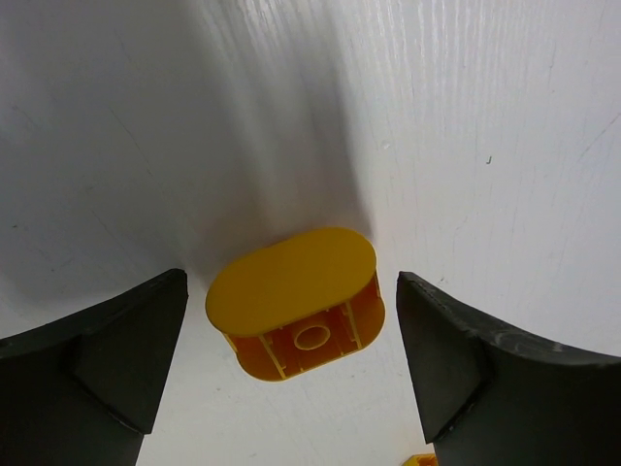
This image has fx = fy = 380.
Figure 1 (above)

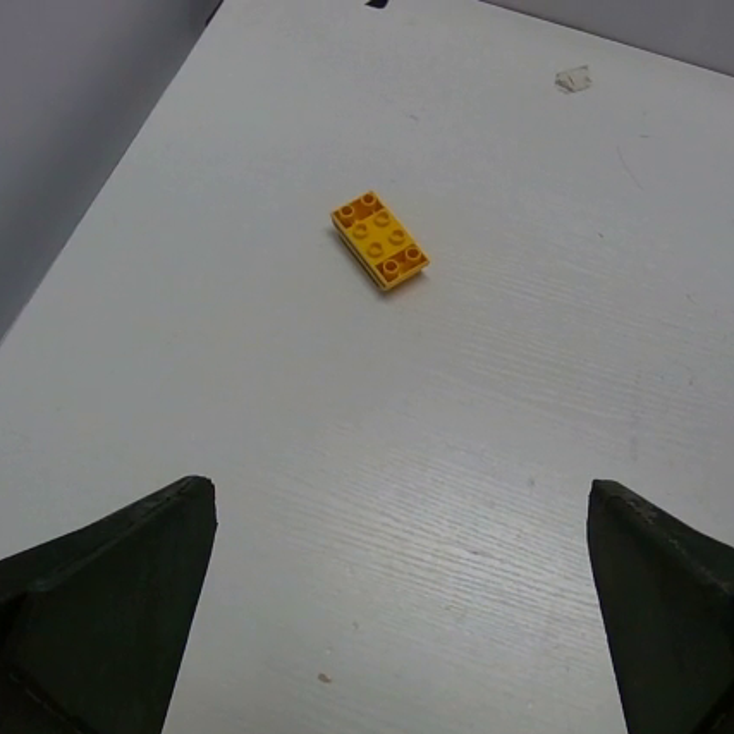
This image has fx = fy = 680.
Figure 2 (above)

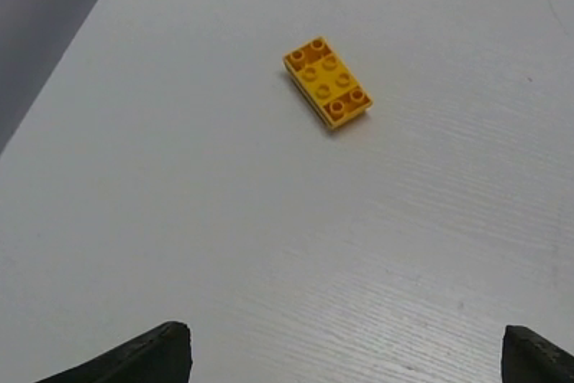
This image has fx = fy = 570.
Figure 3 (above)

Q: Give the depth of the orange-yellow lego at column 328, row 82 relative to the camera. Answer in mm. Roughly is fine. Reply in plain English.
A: The depth is 379 millimeters.
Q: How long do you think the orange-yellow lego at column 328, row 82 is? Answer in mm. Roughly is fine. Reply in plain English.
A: 64 millimeters end to end.
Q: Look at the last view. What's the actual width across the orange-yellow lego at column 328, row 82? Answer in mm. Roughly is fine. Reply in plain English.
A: roughly 35 millimeters
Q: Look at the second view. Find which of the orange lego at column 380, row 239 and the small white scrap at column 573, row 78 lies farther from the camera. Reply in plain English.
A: The small white scrap is further away.
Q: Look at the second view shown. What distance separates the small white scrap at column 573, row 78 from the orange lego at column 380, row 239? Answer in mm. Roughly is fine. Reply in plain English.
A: About 211 millimeters.
